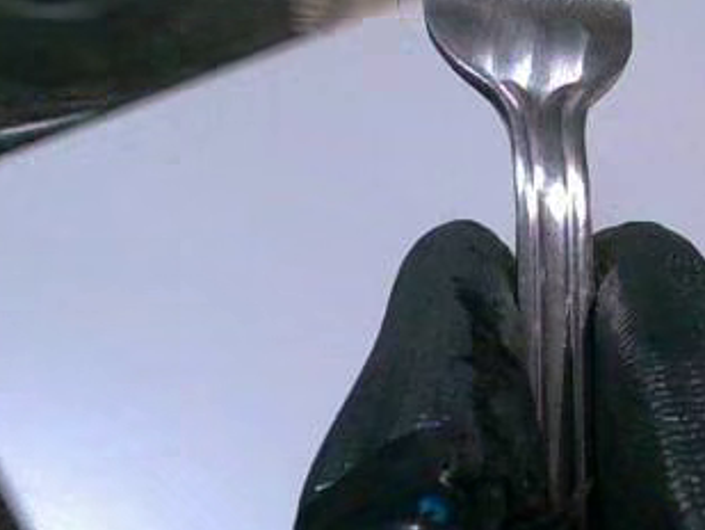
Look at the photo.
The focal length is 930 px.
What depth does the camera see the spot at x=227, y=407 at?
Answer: 30.6 centimetres
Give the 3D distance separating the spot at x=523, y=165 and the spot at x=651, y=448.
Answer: 4.5 centimetres
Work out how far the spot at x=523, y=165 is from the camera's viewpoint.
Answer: 10.0 centimetres
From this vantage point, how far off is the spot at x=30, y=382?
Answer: 32.9 centimetres
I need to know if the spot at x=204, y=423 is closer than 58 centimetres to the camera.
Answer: yes
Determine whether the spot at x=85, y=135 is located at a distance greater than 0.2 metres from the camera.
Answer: yes
